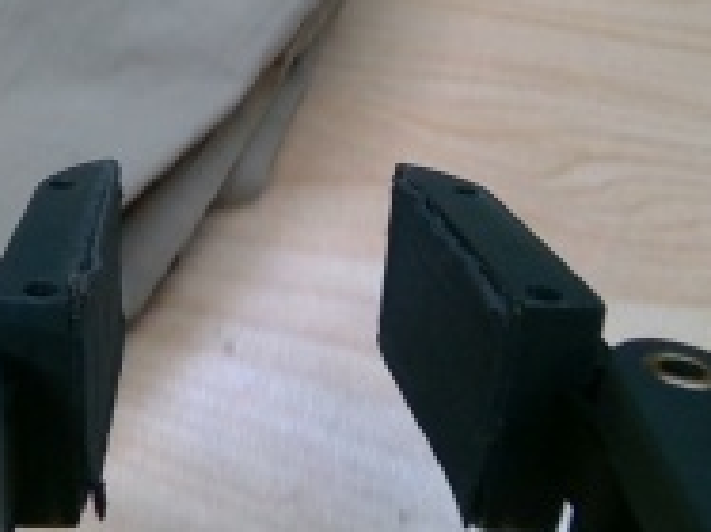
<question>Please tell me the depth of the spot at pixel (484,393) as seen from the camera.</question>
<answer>Its depth is about 8.2cm.</answer>
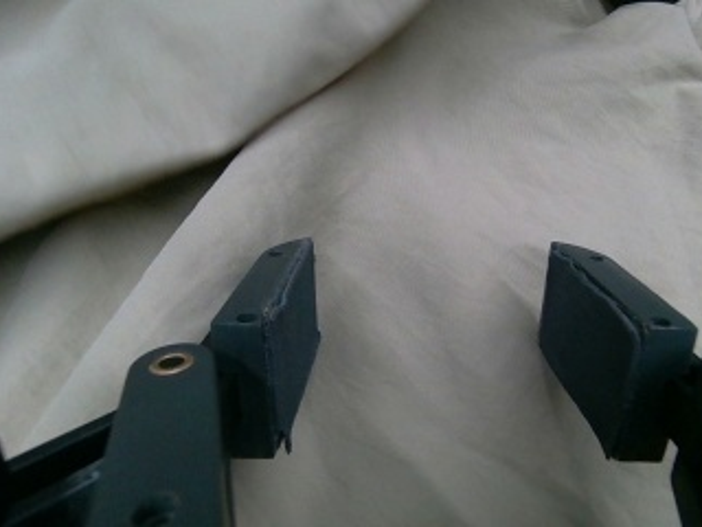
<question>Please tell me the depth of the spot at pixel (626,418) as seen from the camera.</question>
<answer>Its depth is about 6.8cm.</answer>
